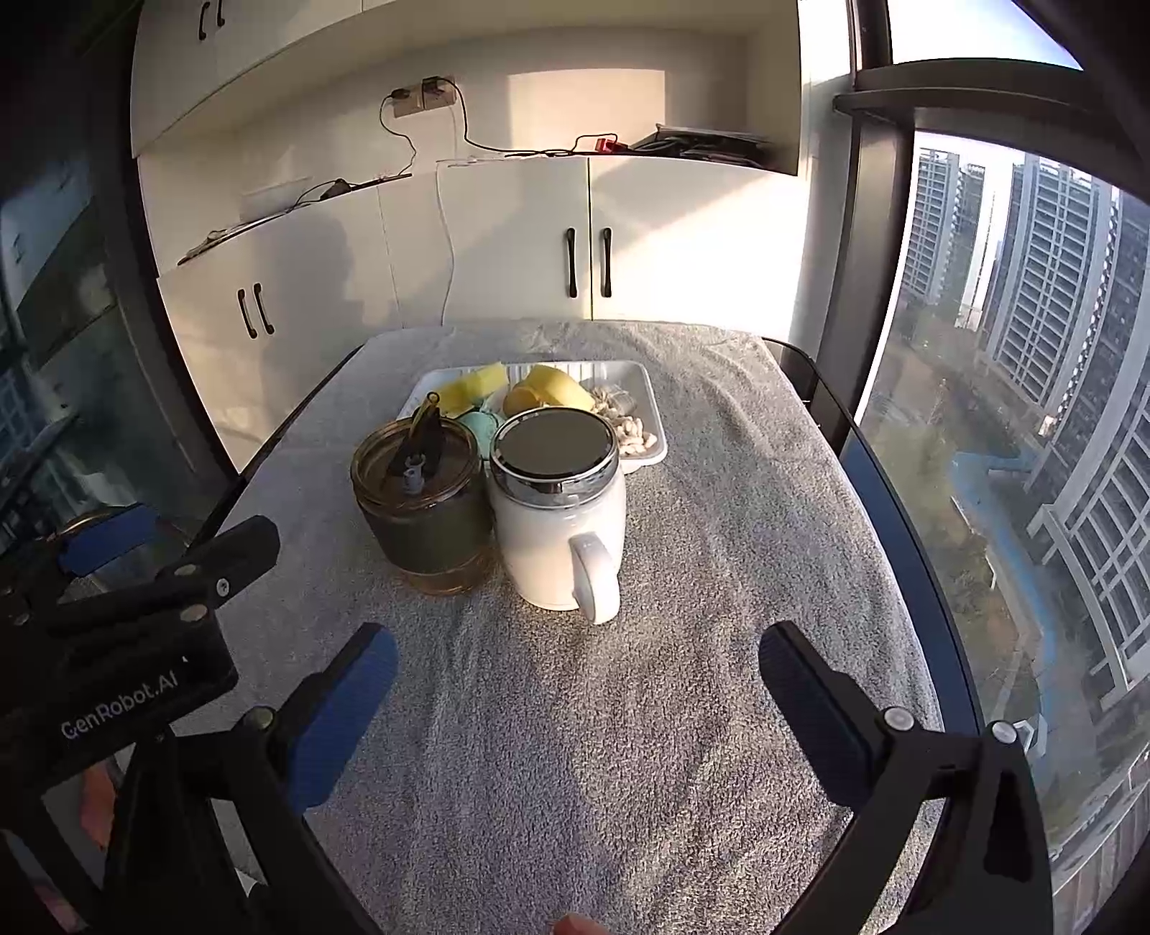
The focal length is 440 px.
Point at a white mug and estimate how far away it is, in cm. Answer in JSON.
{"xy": [557, 488], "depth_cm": 23.4}
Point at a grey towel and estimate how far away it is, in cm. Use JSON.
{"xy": [545, 764], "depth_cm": 22.6}
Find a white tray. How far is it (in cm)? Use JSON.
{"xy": [624, 375], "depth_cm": 50.7}
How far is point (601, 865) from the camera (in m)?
0.179
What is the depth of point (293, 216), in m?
0.605
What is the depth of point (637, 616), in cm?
29.4
